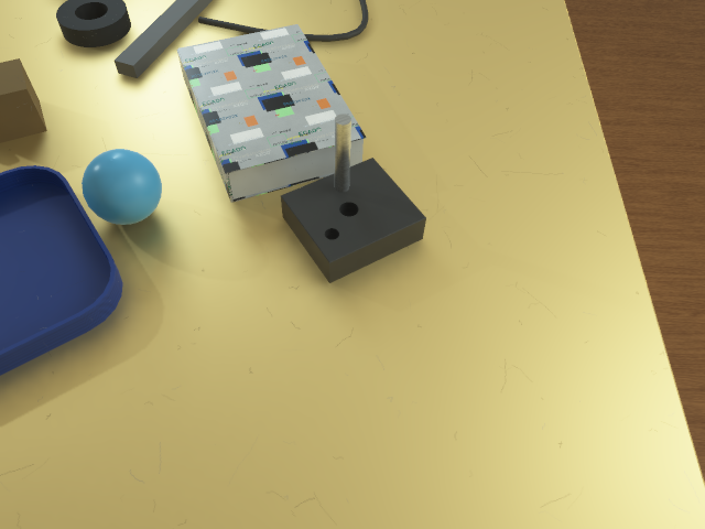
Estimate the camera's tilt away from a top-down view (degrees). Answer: 37
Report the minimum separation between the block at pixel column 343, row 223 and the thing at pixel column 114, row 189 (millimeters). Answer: 91
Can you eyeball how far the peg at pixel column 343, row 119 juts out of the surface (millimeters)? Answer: 67
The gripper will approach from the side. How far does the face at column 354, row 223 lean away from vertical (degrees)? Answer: 90
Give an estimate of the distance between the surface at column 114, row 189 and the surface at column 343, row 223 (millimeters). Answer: 165
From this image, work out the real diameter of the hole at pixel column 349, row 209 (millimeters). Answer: 14
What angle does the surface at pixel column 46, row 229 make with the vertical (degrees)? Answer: 90
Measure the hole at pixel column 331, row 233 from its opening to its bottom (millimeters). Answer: 8
